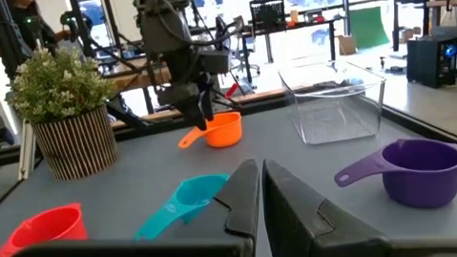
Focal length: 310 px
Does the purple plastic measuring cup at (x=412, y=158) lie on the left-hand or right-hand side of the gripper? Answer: right
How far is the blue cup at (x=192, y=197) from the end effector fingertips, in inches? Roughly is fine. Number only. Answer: 12
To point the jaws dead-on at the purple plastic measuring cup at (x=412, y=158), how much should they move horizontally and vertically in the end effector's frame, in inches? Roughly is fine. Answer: right: 8, then down: 5
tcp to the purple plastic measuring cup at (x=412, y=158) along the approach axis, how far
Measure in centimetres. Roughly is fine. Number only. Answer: 26
